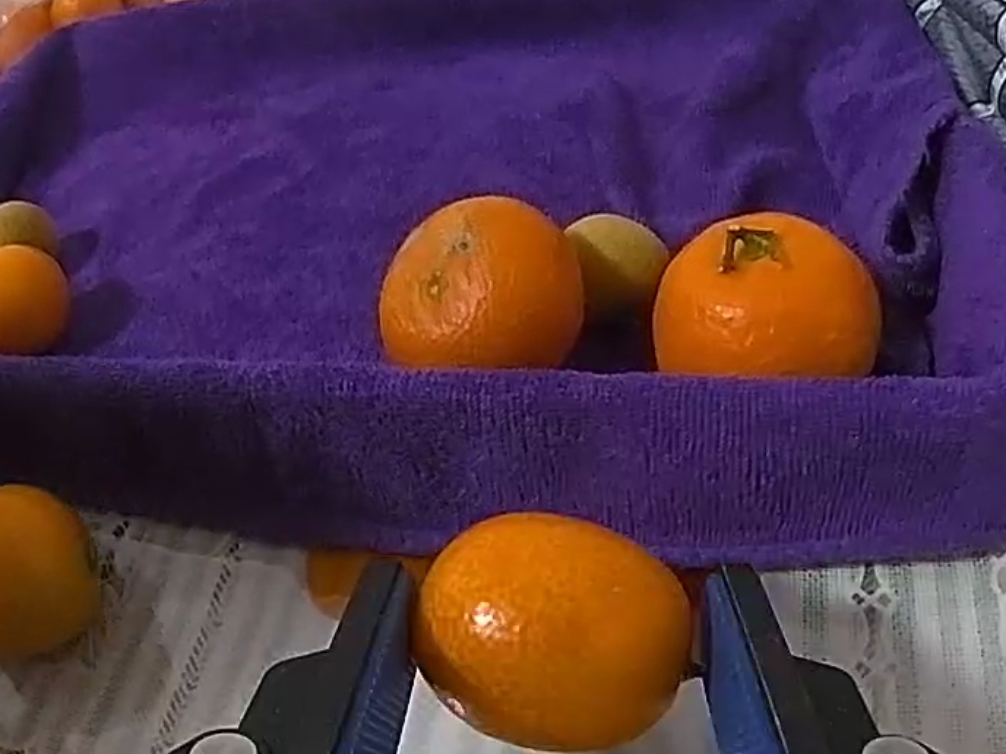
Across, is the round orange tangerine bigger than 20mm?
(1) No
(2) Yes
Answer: 2
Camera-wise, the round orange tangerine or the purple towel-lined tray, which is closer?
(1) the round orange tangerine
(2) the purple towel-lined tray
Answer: 1
